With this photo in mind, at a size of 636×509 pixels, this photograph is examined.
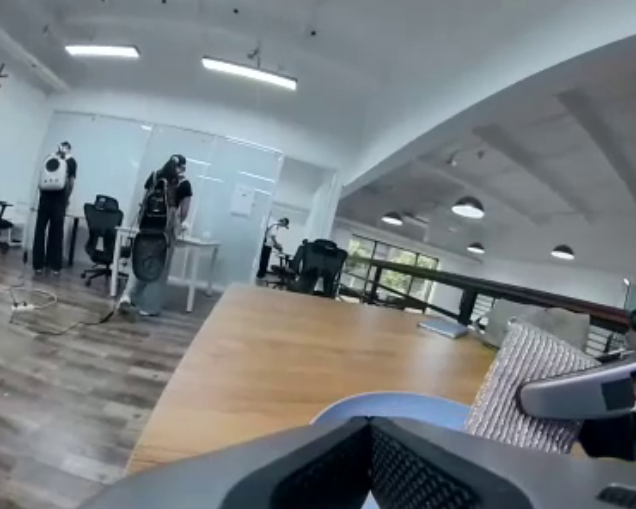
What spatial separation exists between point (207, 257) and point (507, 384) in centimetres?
413.9

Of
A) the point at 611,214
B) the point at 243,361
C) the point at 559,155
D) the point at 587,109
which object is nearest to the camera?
the point at 243,361

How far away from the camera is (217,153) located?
13.216 feet

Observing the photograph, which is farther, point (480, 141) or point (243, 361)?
point (480, 141)

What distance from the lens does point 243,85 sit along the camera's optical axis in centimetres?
400.5

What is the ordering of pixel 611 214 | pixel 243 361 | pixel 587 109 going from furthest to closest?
pixel 611 214 > pixel 587 109 > pixel 243 361

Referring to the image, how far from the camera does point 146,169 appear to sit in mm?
3807

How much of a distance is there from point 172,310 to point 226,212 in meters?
1.829

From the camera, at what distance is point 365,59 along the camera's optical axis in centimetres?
308.9

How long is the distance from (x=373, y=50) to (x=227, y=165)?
8.685 feet

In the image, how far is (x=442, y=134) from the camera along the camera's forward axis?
6.392 feet

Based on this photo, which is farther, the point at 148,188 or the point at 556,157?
the point at 556,157

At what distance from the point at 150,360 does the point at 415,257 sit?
6.042 metres

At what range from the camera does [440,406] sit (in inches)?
10.01

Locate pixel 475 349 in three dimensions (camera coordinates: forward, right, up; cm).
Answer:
(62.6, 45.1, -27.4)

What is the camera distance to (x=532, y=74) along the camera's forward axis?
978 millimetres

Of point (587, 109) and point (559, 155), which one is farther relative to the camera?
point (559, 155)

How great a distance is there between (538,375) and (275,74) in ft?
11.717

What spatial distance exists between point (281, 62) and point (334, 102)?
1.095 m

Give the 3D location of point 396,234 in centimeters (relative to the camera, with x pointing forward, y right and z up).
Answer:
(651.4, 200.0, 54.4)

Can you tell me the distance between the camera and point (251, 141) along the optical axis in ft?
13.531

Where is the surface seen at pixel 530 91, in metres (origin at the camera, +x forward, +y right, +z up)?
(1.082, 1.155, 1.006)

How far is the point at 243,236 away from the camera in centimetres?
413.9
